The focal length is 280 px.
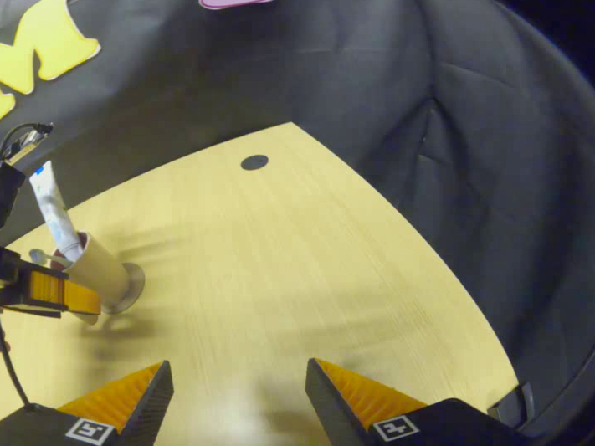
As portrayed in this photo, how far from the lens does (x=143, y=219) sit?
0.426m

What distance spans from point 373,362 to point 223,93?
59.0 cm

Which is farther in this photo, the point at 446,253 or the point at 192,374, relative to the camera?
the point at 446,253

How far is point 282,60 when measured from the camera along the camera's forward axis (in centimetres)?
48.2

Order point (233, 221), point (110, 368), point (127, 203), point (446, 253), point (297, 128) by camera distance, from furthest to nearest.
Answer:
point (446, 253), point (297, 128), point (127, 203), point (233, 221), point (110, 368)

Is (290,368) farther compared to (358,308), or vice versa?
(358,308)

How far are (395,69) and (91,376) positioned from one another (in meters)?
0.879

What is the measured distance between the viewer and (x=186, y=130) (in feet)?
1.721

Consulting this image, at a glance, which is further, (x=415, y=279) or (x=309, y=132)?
(x=309, y=132)

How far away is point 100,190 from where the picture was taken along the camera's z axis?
0.513 m

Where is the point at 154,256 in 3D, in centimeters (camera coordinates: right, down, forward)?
(-21.5, 5.5, 36.2)

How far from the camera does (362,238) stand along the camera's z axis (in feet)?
1.182

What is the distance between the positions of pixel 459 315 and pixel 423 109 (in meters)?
0.589

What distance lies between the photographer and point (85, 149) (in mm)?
434

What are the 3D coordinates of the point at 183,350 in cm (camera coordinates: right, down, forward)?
(-12.5, 16.5, 25.4)

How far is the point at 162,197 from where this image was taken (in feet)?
1.535

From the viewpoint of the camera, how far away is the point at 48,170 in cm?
23.3

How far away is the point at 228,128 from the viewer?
0.566 metres

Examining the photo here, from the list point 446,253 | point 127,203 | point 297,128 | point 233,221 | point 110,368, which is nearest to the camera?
point 110,368

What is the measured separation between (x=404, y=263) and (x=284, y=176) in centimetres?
26.6

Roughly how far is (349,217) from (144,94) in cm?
47.3

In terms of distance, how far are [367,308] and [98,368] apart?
351mm

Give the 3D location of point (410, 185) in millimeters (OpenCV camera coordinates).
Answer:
(367, -141, 806)
